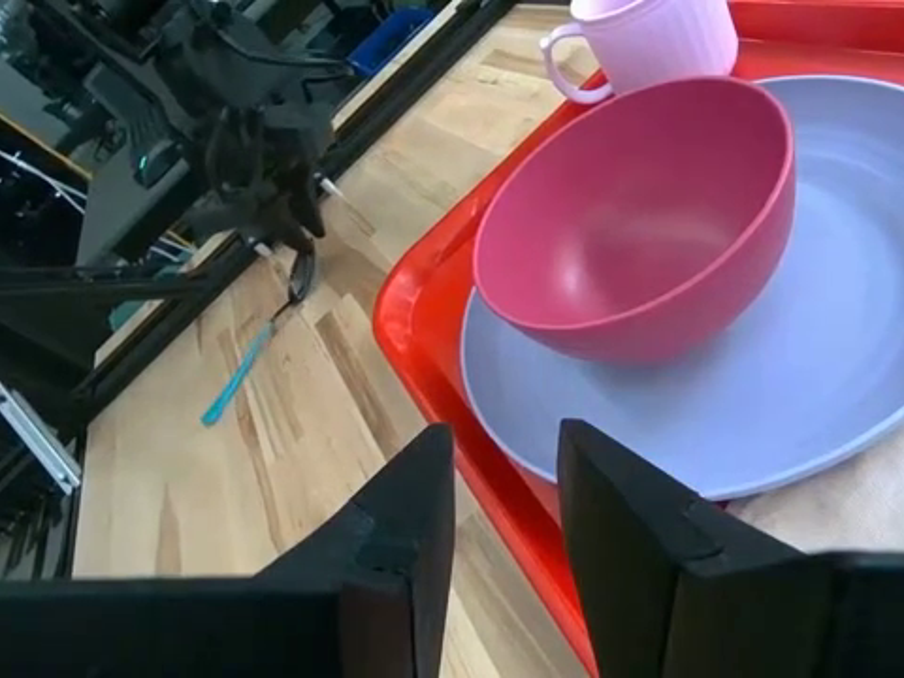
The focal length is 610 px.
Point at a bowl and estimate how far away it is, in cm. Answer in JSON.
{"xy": [631, 242], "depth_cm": 33.6}
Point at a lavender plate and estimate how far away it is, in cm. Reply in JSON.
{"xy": [857, 332], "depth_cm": 25.9}
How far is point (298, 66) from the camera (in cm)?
47.7
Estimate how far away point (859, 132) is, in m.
0.296
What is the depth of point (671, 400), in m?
0.293
